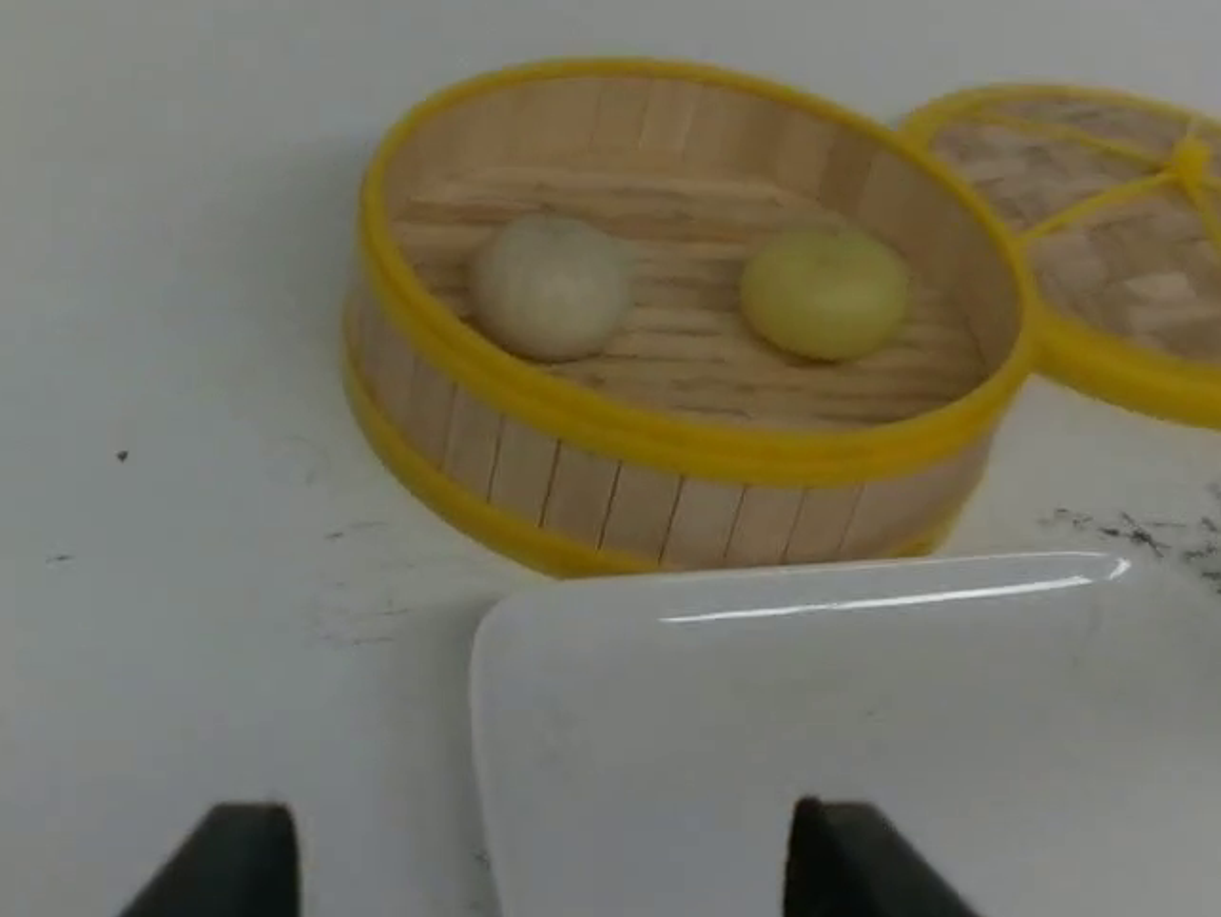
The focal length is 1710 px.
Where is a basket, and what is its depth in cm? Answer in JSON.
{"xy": [687, 453], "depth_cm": 48.4}
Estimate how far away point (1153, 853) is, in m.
0.47
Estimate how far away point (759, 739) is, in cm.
47.7
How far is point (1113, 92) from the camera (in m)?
0.77
